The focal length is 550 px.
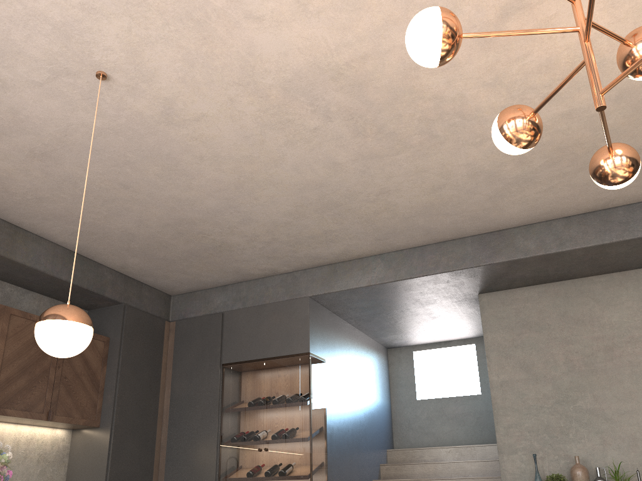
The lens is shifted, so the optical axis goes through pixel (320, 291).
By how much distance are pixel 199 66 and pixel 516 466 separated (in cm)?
410

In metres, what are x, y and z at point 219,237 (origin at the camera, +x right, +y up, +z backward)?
(-0.88, 0.47, -4.84)

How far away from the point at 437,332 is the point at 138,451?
3656 millimetres

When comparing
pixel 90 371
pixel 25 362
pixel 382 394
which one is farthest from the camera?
pixel 382 394

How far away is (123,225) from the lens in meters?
4.60

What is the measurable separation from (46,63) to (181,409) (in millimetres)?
3682

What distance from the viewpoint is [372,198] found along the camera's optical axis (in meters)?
4.26

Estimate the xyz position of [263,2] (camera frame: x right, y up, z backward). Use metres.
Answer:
(-0.27, 1.33, -2.55)

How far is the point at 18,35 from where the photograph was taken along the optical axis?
8.84 feet

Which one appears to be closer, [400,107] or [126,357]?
[400,107]

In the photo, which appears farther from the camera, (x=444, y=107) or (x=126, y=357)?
(x=126, y=357)

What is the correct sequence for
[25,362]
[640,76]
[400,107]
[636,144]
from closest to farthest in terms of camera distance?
1. [640,76]
2. [400,107]
3. [636,144]
4. [25,362]

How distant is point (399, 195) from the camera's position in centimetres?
423

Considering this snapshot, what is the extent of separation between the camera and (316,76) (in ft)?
9.86

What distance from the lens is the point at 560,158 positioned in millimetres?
3794

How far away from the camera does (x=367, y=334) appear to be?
6810 millimetres

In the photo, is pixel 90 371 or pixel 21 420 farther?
pixel 90 371

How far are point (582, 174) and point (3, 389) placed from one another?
4703mm

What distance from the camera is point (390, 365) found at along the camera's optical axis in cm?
742

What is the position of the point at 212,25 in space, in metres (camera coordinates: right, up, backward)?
(-0.52, 1.28, -2.66)

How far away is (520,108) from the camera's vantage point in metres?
2.12

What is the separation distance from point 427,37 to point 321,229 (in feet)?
9.75

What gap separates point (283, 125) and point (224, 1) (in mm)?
939
